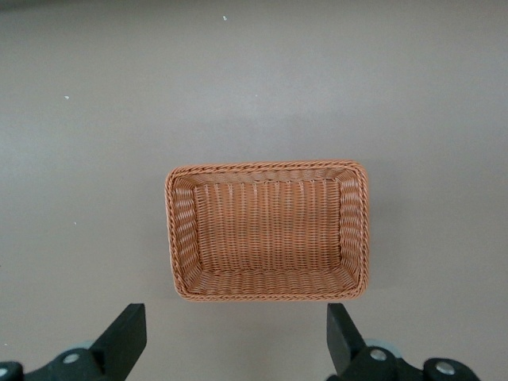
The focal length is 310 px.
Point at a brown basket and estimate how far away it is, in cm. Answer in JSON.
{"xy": [259, 230], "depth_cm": 58.5}
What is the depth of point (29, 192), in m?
0.61
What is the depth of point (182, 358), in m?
0.63
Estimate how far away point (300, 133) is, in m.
0.56
